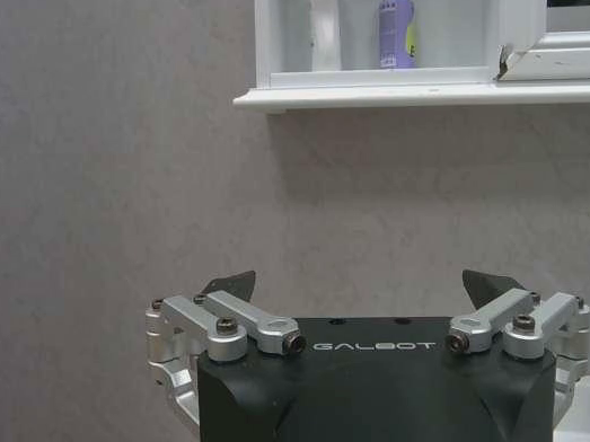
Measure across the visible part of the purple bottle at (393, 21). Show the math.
Actual size: about 4.1 cm
Edges: (380, 22), (412, 21)
Size in the image = sqrt((412 - 380)^2 + (22 - 21)^2) = 32 px
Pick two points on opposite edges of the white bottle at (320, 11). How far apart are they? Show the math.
Actual size: about 3.4 cm
Edges: (310, 12), (337, 11)
Size in the image = sqrt((337 - 310)^2 + (12 - 11)^2) = 27 px
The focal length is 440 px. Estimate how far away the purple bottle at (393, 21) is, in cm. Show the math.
Depth = focal length * actual size / size in the image = 440 * 4.1 / 32 = 56.4 cm
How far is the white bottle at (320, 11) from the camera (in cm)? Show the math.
Depth = focal length * actual size / size in the image = 440 * 3.4 / 27 = 55.4 cm
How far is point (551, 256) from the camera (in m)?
0.600
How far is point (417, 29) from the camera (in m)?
0.597
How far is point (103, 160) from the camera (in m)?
0.681
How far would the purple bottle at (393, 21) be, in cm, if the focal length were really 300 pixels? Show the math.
Depth = focal length * actual size / size in the image = 300 * 4.1 / 32 = 38.4 cm
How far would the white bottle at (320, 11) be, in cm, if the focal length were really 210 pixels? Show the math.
Depth = focal length * actual size / size in the image = 210 * 3.4 / 27 = 26.4 cm
